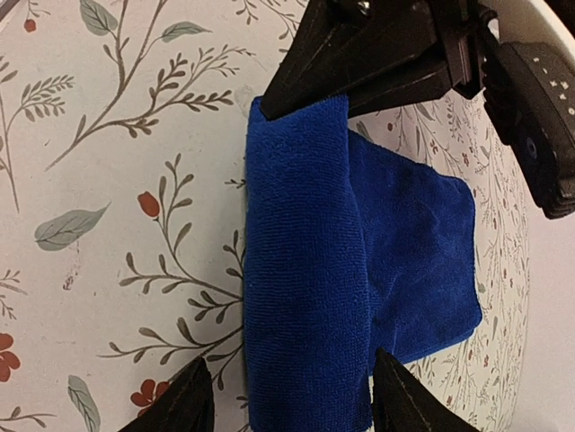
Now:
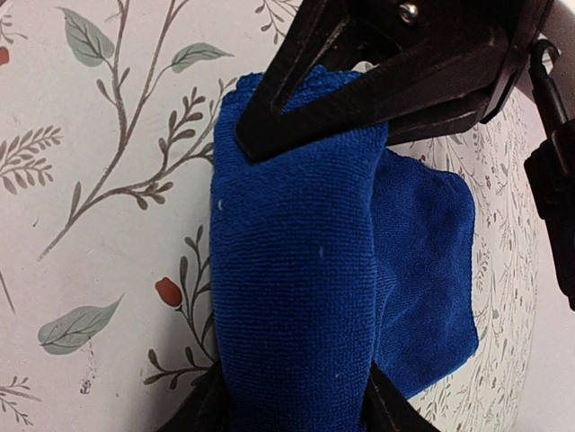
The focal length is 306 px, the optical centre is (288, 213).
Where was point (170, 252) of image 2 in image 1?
[152, 171]
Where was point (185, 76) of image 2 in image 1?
[172, 44]
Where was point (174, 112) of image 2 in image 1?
[162, 69]
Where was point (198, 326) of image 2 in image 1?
[171, 236]
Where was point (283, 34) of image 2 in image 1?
[255, 17]
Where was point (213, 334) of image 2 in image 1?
[185, 245]
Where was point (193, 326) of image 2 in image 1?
[167, 236]
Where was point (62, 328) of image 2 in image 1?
[56, 227]
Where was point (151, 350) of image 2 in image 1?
[129, 253]
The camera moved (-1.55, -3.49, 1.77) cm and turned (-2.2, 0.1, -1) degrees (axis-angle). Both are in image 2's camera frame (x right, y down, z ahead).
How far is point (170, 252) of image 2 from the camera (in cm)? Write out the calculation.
In image 1: (152, 171)
Lens distortion: too large to triangulate
Estimated depth ~ 9.5 cm
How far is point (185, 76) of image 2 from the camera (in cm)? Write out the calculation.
In image 1: (172, 44)
Lens distortion: too large to triangulate
Estimated depth ~ 10.5 cm
